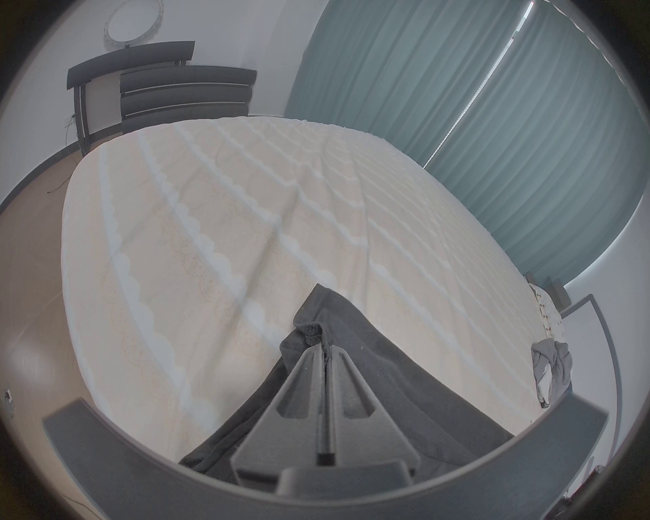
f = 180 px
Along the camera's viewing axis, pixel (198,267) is 12.9 cm out.
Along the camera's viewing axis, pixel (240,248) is 15.6 cm out.
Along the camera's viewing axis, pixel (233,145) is 25.6 cm out.
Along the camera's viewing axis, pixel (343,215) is 25.0 cm out.
